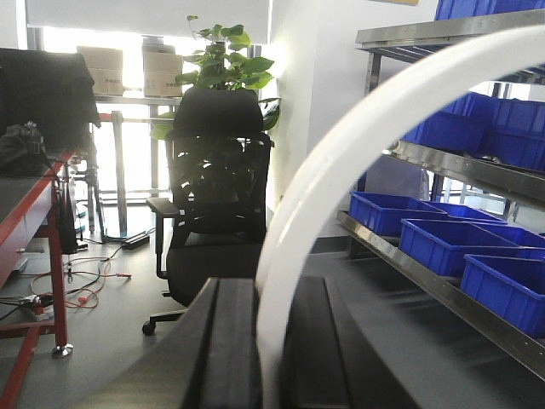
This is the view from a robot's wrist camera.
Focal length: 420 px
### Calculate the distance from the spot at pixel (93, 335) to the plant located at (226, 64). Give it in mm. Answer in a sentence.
The 3D distance between the spot at pixel (93, 335) and the plant located at (226, 64) comes to 1909 millimetres.

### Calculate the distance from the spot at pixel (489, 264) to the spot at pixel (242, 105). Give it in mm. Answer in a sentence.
The 3D distance between the spot at pixel (489, 264) and the spot at pixel (242, 105) comes to 1248 millimetres.

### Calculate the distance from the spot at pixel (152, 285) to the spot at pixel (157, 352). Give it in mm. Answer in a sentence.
The 3D distance between the spot at pixel (152, 285) and the spot at pixel (157, 352) comes to 2359 millimetres.

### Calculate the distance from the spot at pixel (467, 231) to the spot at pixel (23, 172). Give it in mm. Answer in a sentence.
The 3D distance between the spot at pixel (467, 231) and the spot at pixel (23, 172) comes to 2098 millimetres.

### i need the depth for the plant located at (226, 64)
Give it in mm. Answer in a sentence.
Looking through the camera, the plant located at (226, 64) is about 2954 millimetres away.

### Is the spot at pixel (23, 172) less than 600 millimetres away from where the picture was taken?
No

